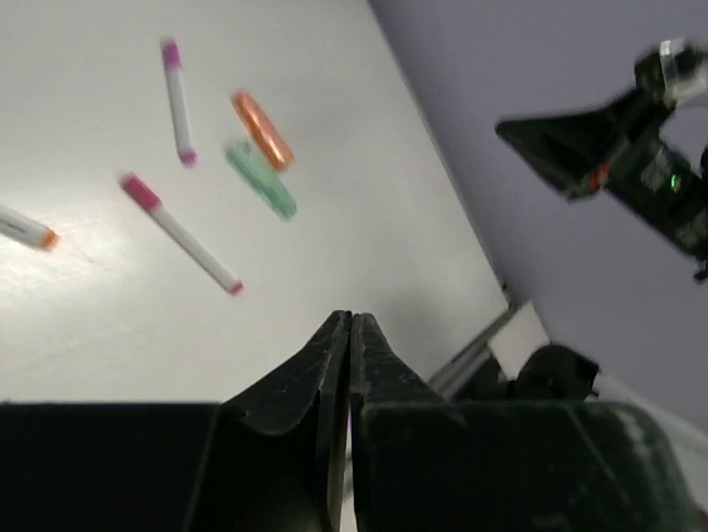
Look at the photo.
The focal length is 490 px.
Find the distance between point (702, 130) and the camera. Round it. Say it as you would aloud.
sixty-two centimetres
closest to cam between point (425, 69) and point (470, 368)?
point (470, 368)
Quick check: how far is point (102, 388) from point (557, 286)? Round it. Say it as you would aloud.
seventy centimetres
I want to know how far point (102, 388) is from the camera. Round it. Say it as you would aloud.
thirty-one centimetres
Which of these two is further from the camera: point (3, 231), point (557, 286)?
point (557, 286)
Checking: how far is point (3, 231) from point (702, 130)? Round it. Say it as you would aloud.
seventy-five centimetres
